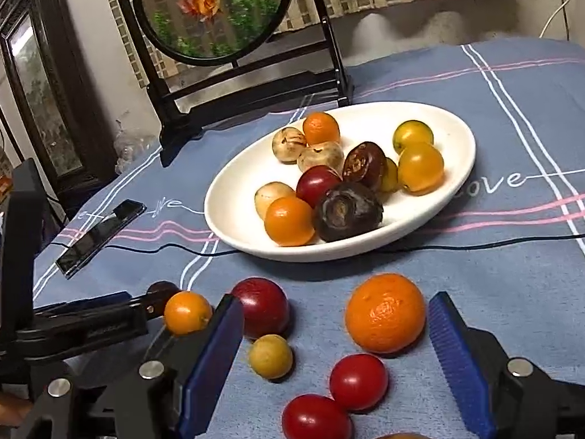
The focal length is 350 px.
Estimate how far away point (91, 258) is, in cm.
37.4
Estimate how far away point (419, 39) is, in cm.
104.6
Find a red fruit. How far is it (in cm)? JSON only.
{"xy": [315, 422], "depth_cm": 13.3}
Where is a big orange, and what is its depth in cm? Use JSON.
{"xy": [385, 312], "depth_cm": 16.9}
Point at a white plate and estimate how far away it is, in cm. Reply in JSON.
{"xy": [233, 220], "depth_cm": 31.7}
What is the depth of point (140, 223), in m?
0.405
